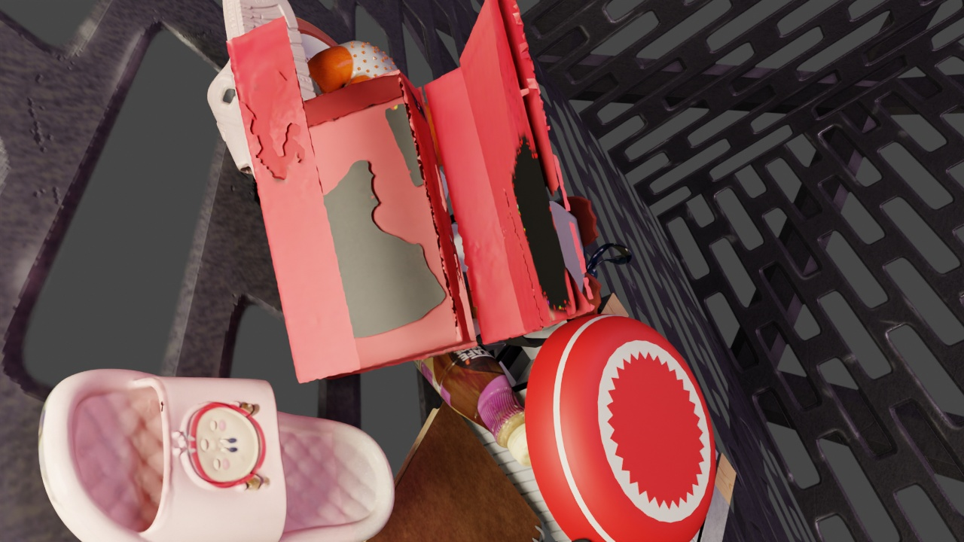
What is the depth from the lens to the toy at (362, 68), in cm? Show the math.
Edges: (308, 59), (435, 136)
Real size parallel to the image plane ≈ 16.6 cm
Apparent size = sqrt((435 - 308)^2 + (136 - 59)^2) = 149 px
Focal length ≈ 690 px
Distance = focal length * real size / apparent size = 690 * 16.6 / 149 = 76.9 cm
